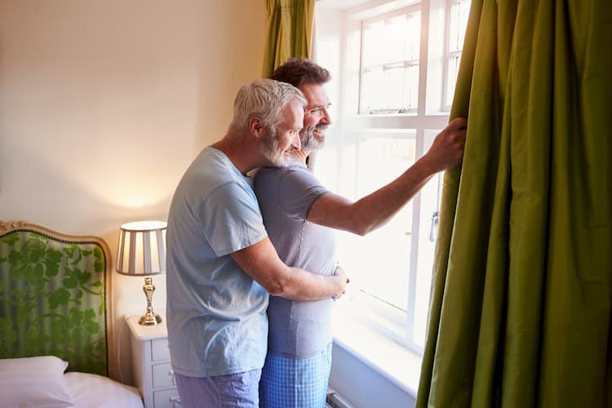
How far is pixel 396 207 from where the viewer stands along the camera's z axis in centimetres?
139

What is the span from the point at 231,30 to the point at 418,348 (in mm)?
1878

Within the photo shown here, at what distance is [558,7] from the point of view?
112 centimetres

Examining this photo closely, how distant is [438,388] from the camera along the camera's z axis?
131 cm

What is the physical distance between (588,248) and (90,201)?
2312 mm

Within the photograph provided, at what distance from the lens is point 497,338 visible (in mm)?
1215

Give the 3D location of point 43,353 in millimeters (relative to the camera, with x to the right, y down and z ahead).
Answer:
(-1243, 710, 2656)

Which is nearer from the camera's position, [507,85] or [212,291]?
[507,85]

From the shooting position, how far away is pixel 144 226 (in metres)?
2.75

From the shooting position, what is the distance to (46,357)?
2539mm

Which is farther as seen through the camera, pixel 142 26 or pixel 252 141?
pixel 142 26

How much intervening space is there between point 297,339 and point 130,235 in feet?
4.31

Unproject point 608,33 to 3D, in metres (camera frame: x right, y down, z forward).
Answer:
(0.57, -0.32, 1.06)

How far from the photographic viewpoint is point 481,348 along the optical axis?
1.24 meters

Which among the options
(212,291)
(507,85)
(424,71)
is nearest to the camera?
(507,85)

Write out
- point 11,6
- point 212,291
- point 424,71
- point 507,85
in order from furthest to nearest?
point 11,6 → point 424,71 → point 212,291 → point 507,85

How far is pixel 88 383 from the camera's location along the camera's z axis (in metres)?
2.55

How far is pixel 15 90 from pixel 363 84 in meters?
1.61

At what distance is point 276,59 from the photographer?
2.65 meters

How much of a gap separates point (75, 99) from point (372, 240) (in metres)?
1.56

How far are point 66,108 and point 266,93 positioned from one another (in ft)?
5.19

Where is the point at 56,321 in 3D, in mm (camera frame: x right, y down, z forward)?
(-1186, 561, 2666)

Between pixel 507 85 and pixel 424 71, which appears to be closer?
pixel 507 85
